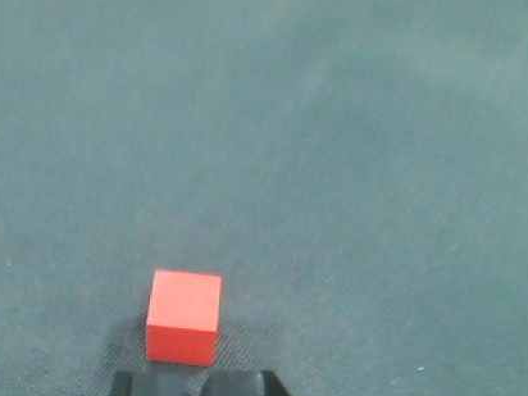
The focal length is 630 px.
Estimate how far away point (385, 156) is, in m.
0.433
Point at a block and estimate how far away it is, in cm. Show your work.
Pixel: (183, 317)
Endpoints: (179, 362), (187, 272)
Apparent size = sqrt((187 - 179)^2 + (362 - 272)^2) = 90 px
Real size ≈ 4.5 cm
Distance = focal length * real size / apparent size = 630 * 4.5 / 90 = 31.5 cm
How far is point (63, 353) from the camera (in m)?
0.326
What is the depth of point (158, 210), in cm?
39.2
